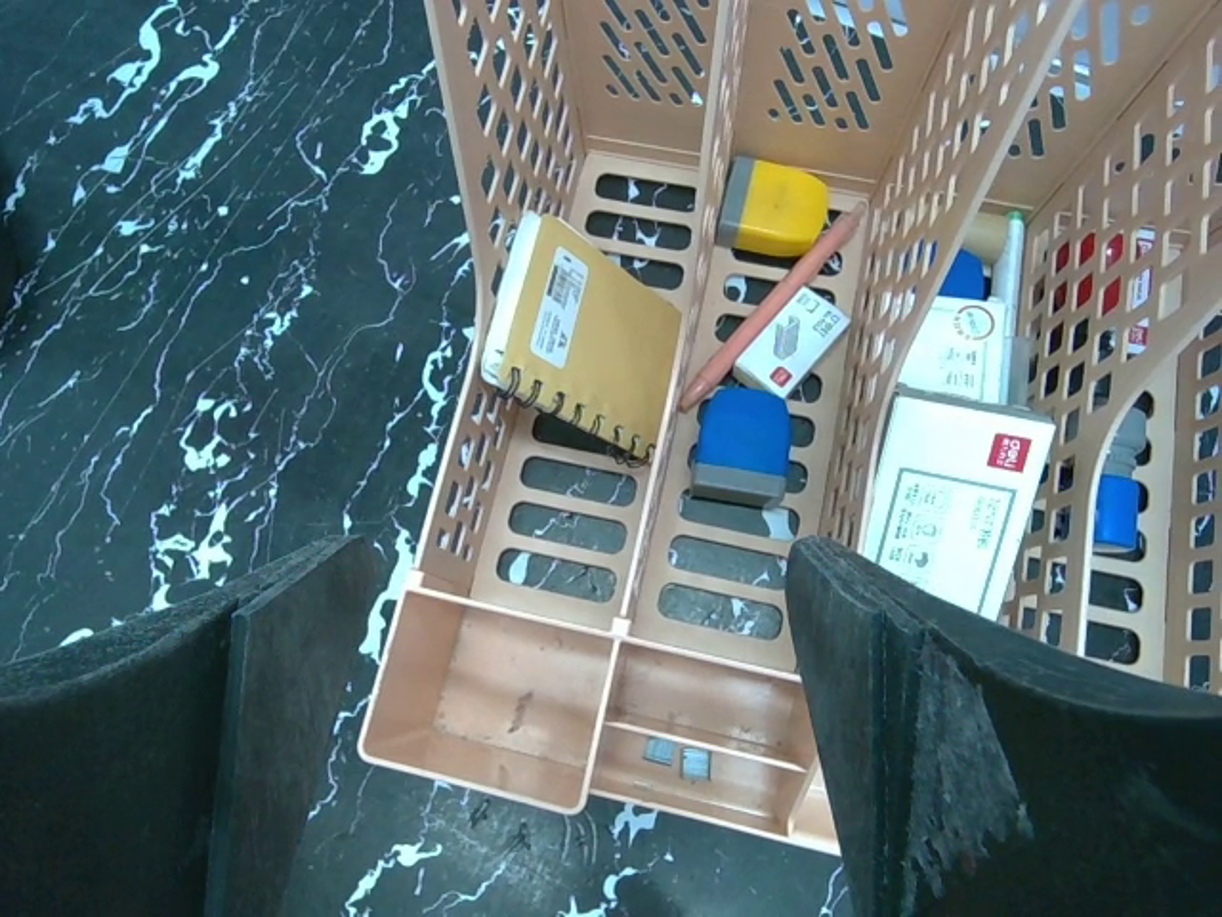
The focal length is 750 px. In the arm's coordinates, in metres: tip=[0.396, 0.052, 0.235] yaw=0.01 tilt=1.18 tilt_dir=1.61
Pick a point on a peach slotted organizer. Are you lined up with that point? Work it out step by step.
Peach slotted organizer: pixel (569, 705)
Going straight down, the gripper lands at: (610, 615)
Error right in the image ~ -0.024 m
Error up in the image ~ -0.033 m
Image right, in the arm's axes = (cos(yaw), sin(yaw)) = (cos(0.01), sin(0.01)) = (1.000, 0.010)
Image up, in the arm's axes = (-sin(yaw), cos(yaw)) = (-0.010, 1.000)
Move = error right * image right + error up * image up = -0.024 * (1.000, 0.010) + (-0.033) * (-0.010, 1.000) = (-0.024, -0.033) m
New position = tip + move = (0.396, 0.052) + (-0.024, -0.033) = (0.372, 0.019) m
Length of the move = sqrt((-0.024)**2 + (-0.033)**2) = 0.041 m
Lined up (within 0.02 m)? 0.041 >= 0.02, so no
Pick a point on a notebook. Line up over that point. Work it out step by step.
Notebook: pixel (583, 342)
Going straight down, the gripper lands at: (610, 615)
Error right in the image ~ -0.012 m
Error up in the image ~ 0.120 m
Image right, in the arm's axes = (cos(yaw), sin(yaw)) = (cos(0.01), sin(0.01)) = (1.000, 0.010)
Image up, in the arm's axes = (-sin(yaw), cos(yaw)) = (-0.010, 1.000)
Move = error right * image right + error up * image up = -0.012 * (1.000, 0.010) + 0.120 * (-0.010, 1.000) = (-0.013, 0.120) m
New position = tip + move = (0.396, 0.052) + (-0.013, 0.120) = (0.383, 0.172) m
Length of the move = sqrt((-0.013)**2 + 0.120**2) = 0.121 m
Lined up before the move (within 0.02 m)? 0.121 >= 0.02, so no
